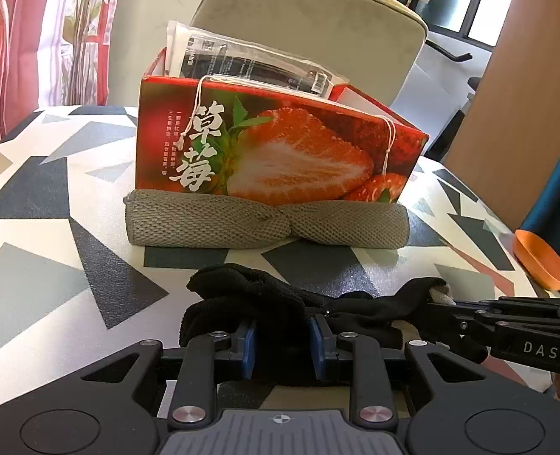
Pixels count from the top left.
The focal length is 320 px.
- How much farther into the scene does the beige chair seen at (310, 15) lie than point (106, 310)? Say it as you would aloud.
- twenty-four centimetres
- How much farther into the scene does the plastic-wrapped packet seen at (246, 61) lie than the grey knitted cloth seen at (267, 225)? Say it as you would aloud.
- eleven centimetres
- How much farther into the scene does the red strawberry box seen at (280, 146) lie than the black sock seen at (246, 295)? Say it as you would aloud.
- fifteen centimetres
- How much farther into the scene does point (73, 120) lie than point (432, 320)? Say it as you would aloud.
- twenty-three centimetres
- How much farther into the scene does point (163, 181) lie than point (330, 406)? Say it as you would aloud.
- ten centimetres
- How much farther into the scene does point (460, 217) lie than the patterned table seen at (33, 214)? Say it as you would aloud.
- twenty-six centimetres
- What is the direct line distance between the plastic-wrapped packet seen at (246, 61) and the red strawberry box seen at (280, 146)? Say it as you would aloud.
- nineteen centimetres
